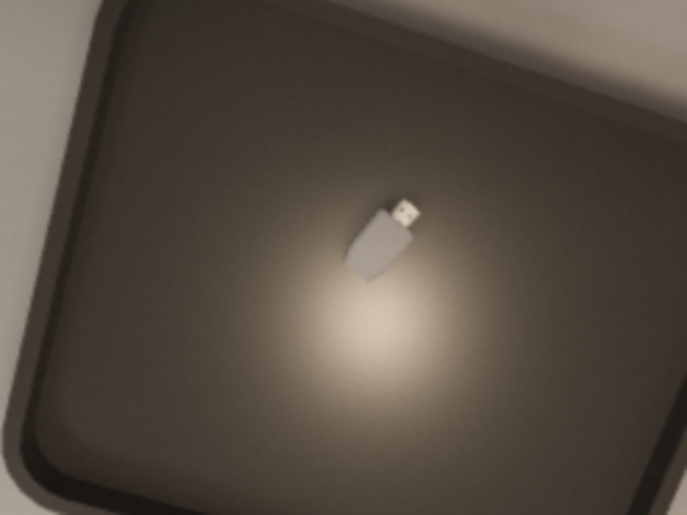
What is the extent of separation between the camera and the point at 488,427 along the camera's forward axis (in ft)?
1.093

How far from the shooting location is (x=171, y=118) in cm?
31.2

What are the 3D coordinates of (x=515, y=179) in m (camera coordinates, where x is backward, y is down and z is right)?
(-0.316, -0.025, 0.058)

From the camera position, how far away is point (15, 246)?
323 mm

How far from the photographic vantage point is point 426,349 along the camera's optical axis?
1.074ft

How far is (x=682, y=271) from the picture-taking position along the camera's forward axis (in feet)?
1.058

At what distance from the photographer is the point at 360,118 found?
0.312 metres

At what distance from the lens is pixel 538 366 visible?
1.079ft

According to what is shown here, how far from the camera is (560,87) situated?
0.966ft
